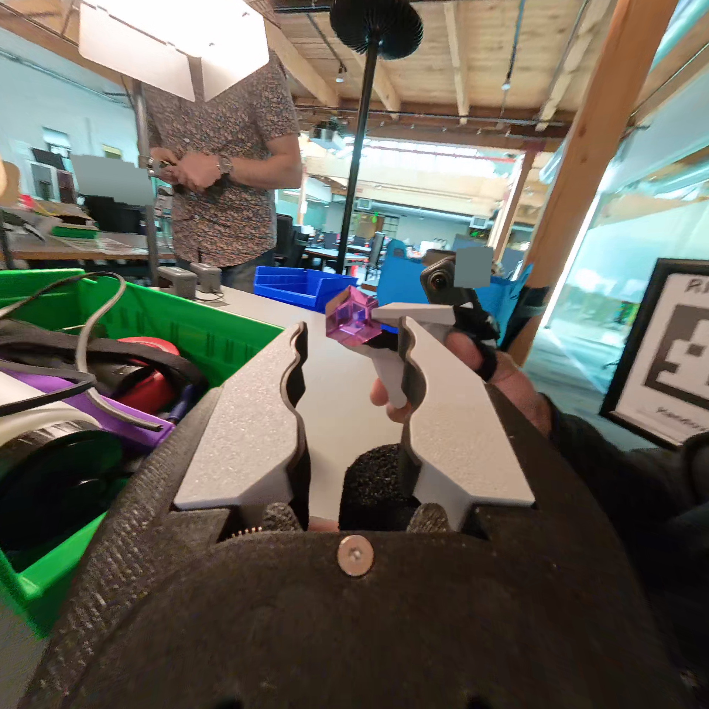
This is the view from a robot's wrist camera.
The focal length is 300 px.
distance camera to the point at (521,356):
158.1 centimetres.
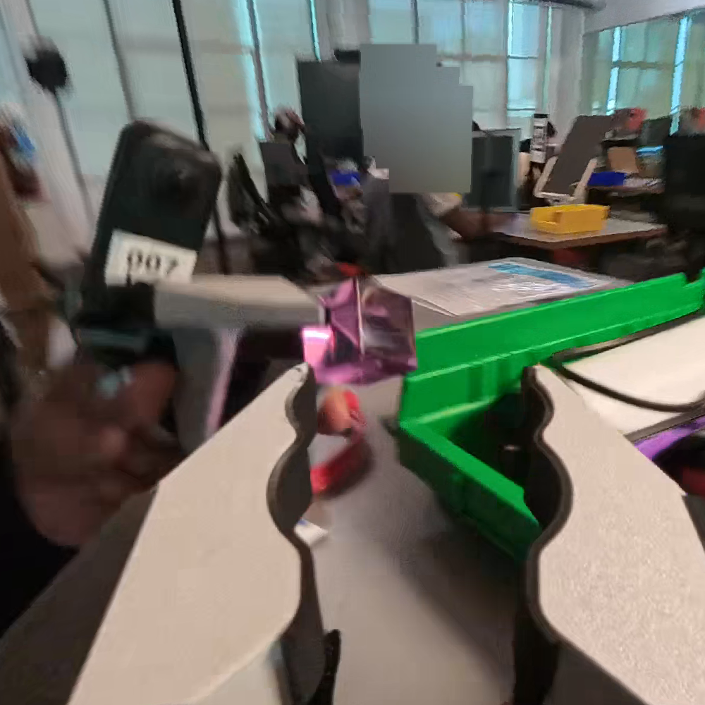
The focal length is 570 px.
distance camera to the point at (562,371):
31.5 centimetres.
